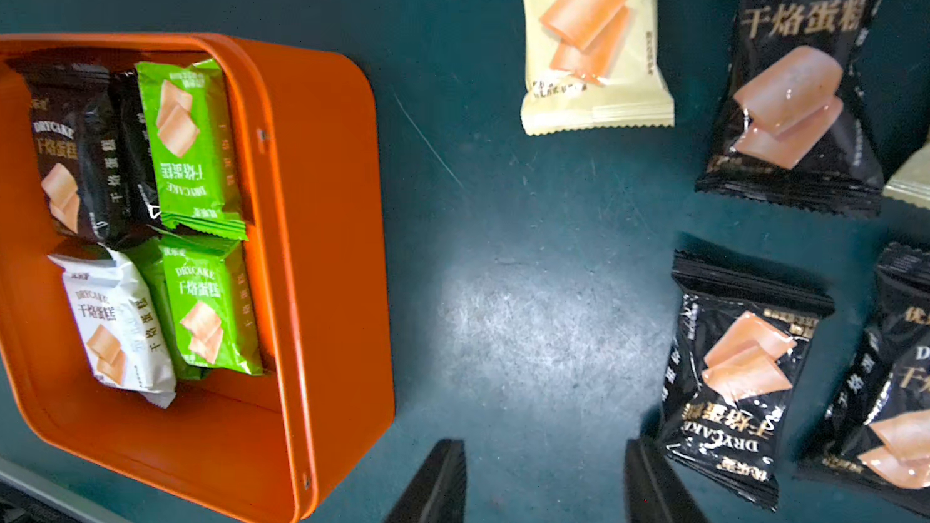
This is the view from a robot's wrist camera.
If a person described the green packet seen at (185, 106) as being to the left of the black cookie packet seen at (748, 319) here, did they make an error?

No

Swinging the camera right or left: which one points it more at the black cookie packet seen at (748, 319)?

Right

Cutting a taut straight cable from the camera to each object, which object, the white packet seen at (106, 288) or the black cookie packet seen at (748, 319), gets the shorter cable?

The black cookie packet

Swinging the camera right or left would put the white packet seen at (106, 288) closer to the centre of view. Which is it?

Left

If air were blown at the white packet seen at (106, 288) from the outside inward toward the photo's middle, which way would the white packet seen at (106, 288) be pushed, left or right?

Right

